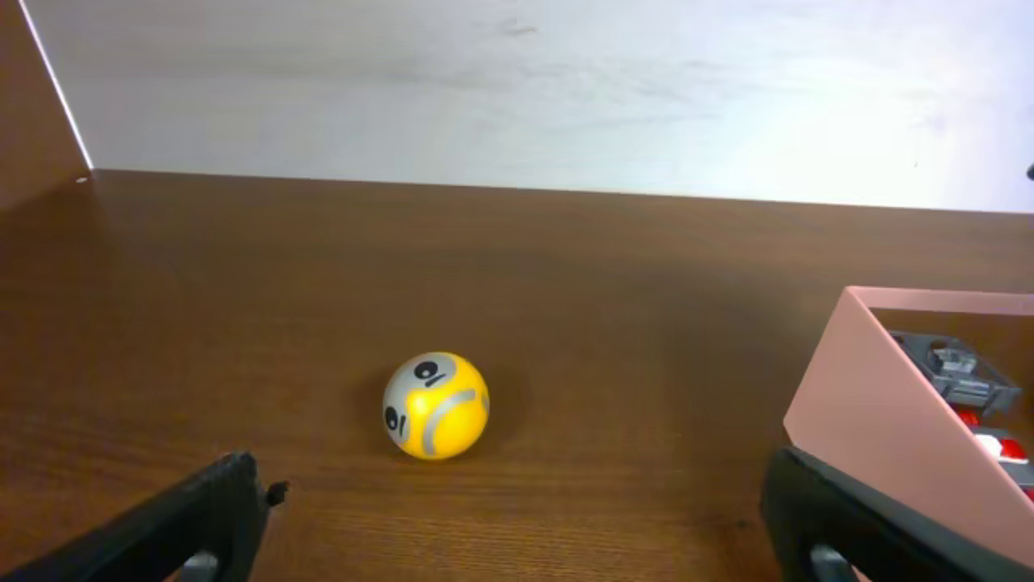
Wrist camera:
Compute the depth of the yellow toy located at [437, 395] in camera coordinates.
274mm or so.

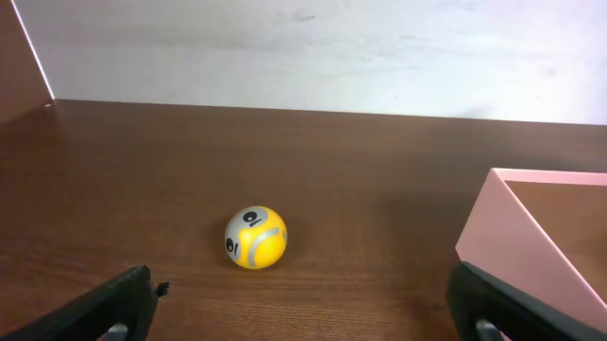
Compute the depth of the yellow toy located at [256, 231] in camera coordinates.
274mm or so.

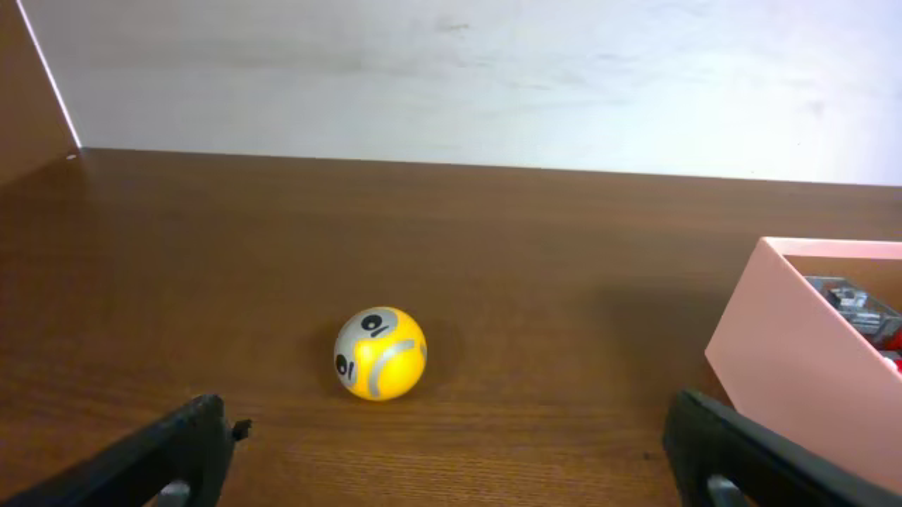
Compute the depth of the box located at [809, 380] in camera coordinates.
237mm or so.

